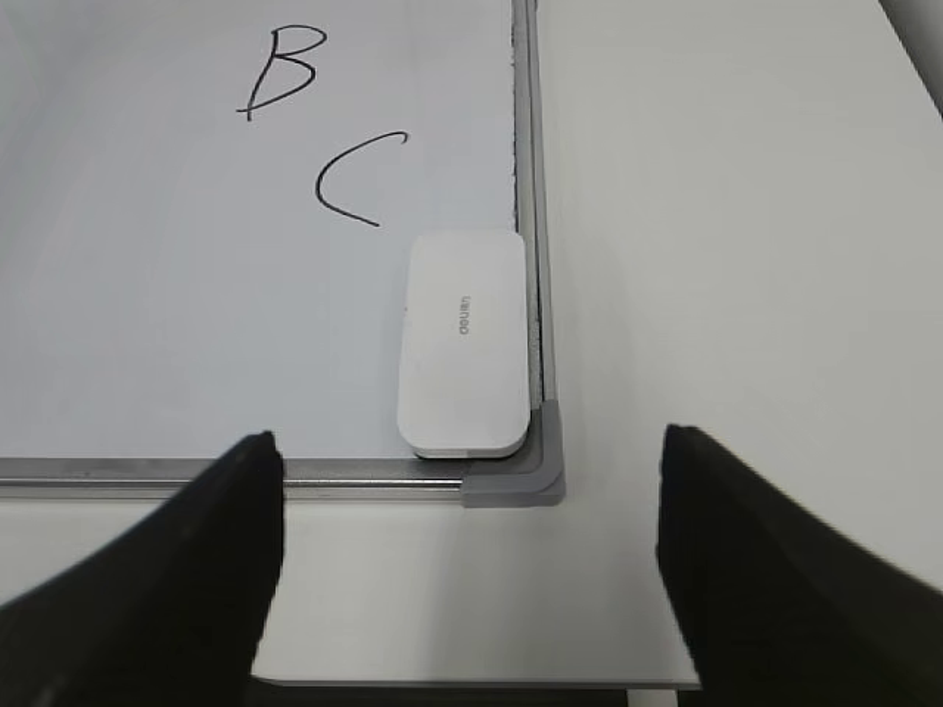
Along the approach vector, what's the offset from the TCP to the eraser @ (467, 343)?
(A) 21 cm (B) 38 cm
A
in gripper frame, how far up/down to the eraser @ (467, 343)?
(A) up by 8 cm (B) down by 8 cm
B
